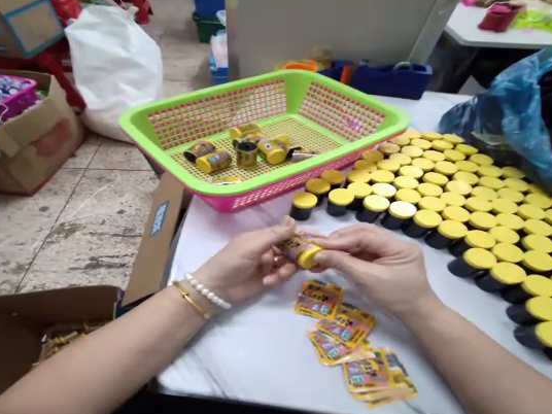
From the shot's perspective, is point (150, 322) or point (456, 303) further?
point (456, 303)

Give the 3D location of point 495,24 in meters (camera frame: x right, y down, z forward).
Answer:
(0.579, -0.639, 0.997)

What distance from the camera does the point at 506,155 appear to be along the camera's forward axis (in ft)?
1.69

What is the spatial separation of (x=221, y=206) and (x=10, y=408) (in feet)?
1.10

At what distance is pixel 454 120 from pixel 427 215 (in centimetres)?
29.6

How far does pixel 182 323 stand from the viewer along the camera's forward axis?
288 mm

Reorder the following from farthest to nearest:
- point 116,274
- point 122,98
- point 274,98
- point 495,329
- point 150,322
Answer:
point 122,98, point 116,274, point 274,98, point 495,329, point 150,322

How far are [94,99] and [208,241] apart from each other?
141.2 cm

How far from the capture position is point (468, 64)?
107.0cm

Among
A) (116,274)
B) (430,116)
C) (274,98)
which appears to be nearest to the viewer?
(274,98)

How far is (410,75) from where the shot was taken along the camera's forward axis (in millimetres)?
734

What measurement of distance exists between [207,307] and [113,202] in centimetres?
119.7

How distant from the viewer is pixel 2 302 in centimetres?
75.4

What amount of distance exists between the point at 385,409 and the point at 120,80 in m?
1.69

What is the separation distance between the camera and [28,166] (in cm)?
125.5

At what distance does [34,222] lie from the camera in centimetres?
123.0

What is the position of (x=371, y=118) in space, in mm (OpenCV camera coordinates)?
(144, -178, 541)

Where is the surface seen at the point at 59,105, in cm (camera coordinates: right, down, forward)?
(-89.1, -54.3, 135.0)

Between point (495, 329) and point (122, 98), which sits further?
point (122, 98)

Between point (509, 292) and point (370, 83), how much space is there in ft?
1.97

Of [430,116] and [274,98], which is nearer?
[274,98]

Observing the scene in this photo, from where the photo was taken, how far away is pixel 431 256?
0.43 meters

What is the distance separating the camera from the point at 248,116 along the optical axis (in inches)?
23.18
